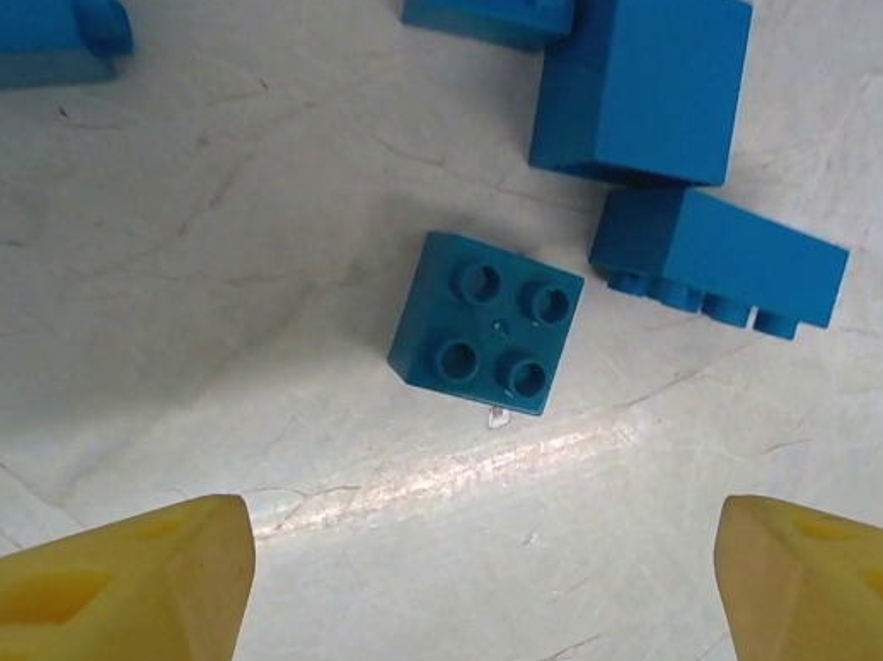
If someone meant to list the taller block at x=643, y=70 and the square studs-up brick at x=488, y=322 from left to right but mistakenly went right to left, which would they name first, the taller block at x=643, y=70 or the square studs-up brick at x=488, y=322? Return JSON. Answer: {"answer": "the taller block"}
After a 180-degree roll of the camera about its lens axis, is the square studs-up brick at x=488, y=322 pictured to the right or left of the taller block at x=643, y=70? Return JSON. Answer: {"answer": "right"}
